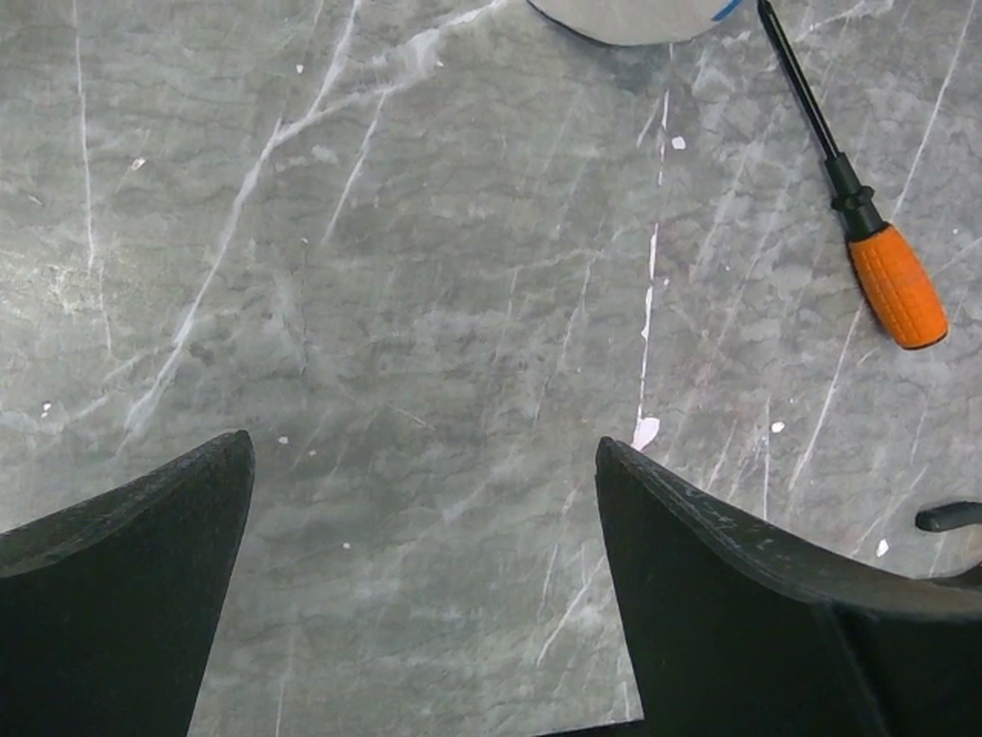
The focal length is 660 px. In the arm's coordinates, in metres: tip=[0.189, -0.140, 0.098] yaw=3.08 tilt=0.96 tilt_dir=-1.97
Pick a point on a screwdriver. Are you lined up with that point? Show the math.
Screwdriver: at (904, 303)
Going straight down, the gripper lands at: (319, 421)
Gap right in the picture: about 0.280 m
Gap up in the picture: about 0.054 m
Picture right, in the arm's axes = (cos(yaw), sin(yaw)) = (cos(3.08), sin(3.08)) = (-0.998, 0.062)
Picture up, in the arm's axes = (-sin(yaw), cos(yaw)) = (-0.062, -0.998)
Move = gap right * picture right + gap up * picture up = 0.280 * (-0.998, 0.062) + 0.054 * (-0.062, -0.998) = (-0.283, -0.037) m
New position = tip + move = (0.189, -0.140) + (-0.283, -0.037) = (-0.094, -0.177) m
Distance to move = sqrt((-0.283)^2 + (-0.037)^2) = 0.285 m
Lined up (within 0.02 m)? 0.285 >= 0.02, so no
